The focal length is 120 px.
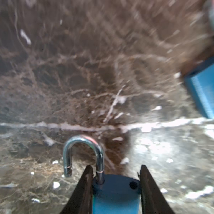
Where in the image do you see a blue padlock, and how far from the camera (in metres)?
[116, 192], 0.080 metres

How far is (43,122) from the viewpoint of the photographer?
10.9cm

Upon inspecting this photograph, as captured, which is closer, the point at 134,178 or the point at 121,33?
the point at 121,33

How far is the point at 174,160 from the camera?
116mm

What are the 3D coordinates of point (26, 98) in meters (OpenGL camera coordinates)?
(-0.064, 0.007, -0.104)

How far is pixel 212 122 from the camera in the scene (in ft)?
0.352

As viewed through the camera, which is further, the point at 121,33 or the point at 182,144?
the point at 182,144

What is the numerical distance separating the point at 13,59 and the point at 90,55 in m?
0.058

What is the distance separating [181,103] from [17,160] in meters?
0.155

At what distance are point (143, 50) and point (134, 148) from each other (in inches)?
3.22

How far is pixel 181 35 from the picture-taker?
0.299ft

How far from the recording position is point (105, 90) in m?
0.102

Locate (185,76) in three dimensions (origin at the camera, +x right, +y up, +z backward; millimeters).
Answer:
(67, 24, -95)

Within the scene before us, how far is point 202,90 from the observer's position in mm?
86

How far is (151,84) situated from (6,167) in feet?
0.479

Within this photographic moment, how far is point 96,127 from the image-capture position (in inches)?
4.31

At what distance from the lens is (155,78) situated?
0.099 meters
